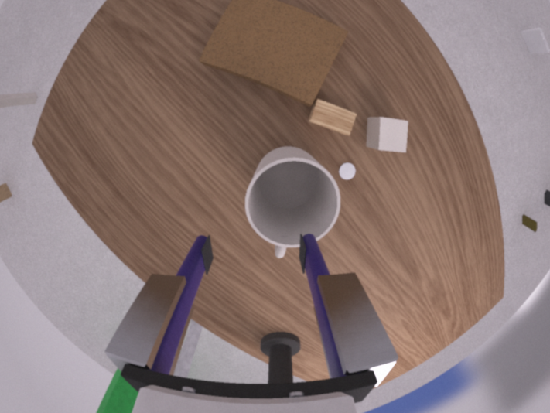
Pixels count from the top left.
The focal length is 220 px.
distance the coin at [346, 171] and the spot at [391, 0]
Round it. Tell me briefly.
They're about 12 inches apart.
What's the depth of the mug at [291, 199] in this frame? Round it. Tell me briefly.
About 12 inches from the camera.
Which of the two, the block at [332, 117] or the coin at [346, 171], is further from the camera? Tell me briefly.
the coin
what depth is the spot at [435, 89] at
Round it. Tell me briefly.
Roughly 10 inches from the viewpoint.
From where this photo was taken, how far away is the spot at [419, 290]? Round it. Tell me briefly.
The camera is 15 inches from the spot at [419, 290].
